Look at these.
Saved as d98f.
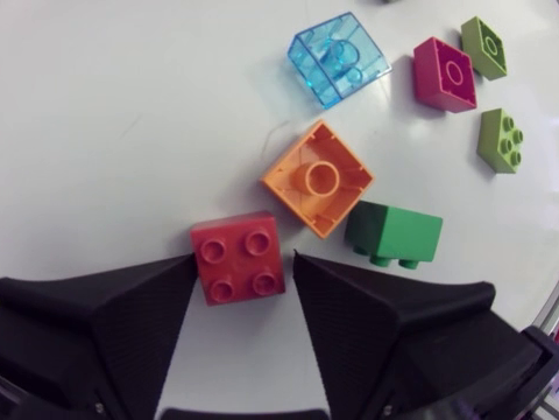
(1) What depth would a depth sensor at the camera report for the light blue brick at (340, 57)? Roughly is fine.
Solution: About 0.09 m
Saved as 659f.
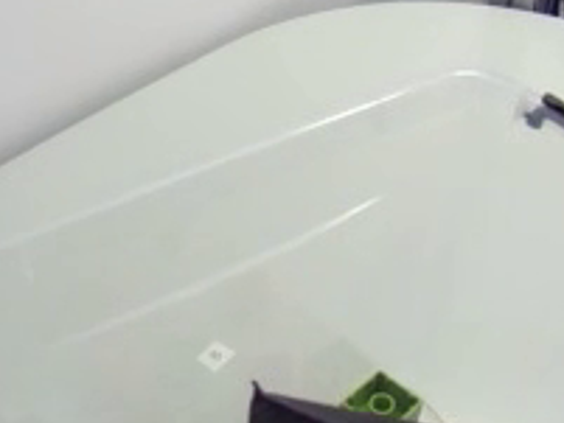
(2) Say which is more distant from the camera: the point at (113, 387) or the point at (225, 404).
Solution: The point at (225, 404)
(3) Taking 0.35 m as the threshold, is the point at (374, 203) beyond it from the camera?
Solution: No
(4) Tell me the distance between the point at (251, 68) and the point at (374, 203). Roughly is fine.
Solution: About 0.41 m
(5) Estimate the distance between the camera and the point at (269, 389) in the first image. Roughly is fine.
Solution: About 0.13 m
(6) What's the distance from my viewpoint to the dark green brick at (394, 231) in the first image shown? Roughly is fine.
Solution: About 0.09 m
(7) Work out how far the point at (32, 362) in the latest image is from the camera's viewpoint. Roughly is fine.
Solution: About 0.19 m
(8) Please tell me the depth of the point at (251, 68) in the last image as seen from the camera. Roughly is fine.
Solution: About 0.65 m
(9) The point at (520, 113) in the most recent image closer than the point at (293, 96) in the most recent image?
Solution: Yes
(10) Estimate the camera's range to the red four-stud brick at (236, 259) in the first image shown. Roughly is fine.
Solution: About 0.09 m
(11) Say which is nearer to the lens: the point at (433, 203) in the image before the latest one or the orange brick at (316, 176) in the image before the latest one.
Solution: The orange brick at (316, 176) in the image before the latest one
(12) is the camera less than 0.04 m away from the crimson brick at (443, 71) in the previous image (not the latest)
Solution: No
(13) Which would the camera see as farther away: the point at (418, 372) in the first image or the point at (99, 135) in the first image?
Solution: The point at (99, 135) in the first image
